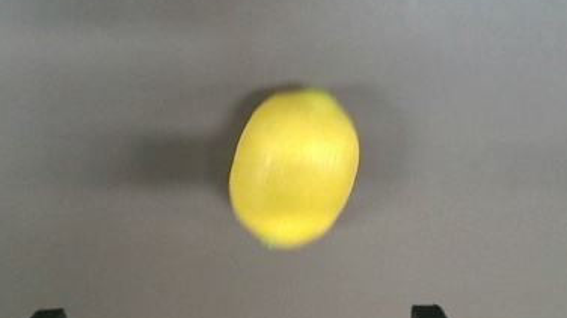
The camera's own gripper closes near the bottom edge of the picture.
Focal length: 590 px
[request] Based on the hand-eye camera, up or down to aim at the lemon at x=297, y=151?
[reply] Up.
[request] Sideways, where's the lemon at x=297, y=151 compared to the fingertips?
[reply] Right by 20 mm.
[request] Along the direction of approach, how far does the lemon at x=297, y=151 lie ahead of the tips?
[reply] 113 mm.
